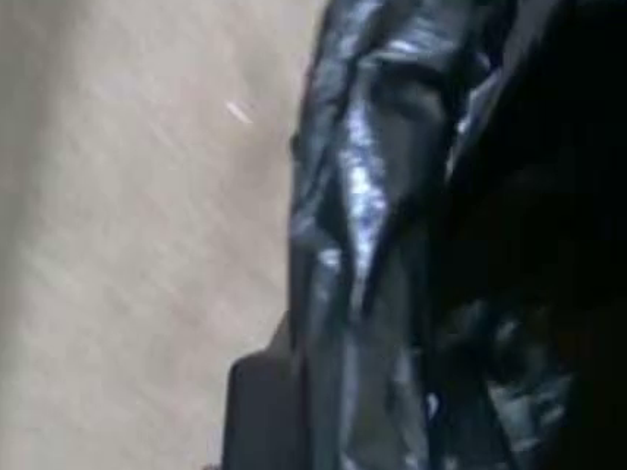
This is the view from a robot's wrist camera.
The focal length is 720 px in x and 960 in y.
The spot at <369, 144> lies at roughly 11.4 cm from the camera.
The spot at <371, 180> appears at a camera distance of 11.2 cm.
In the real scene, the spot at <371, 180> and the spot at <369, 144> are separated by 0.5 cm, point to point.
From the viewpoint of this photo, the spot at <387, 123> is 11.5 cm away.
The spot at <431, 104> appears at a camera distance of 11.6 cm.
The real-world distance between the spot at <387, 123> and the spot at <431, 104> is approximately 0.8 cm.
